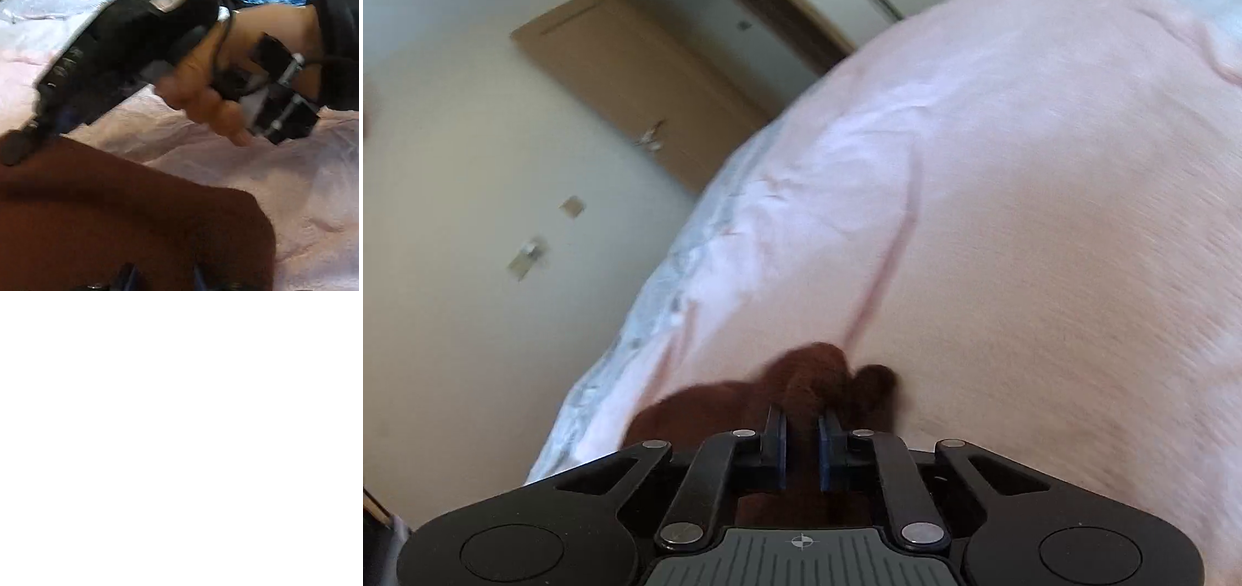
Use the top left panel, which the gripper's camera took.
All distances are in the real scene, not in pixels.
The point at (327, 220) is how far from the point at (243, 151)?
9.8 cm
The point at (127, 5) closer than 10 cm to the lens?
nope
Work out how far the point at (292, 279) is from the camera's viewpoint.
17.5 cm
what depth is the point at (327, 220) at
20.3 cm
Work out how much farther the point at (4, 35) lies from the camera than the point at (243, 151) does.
55.1 cm
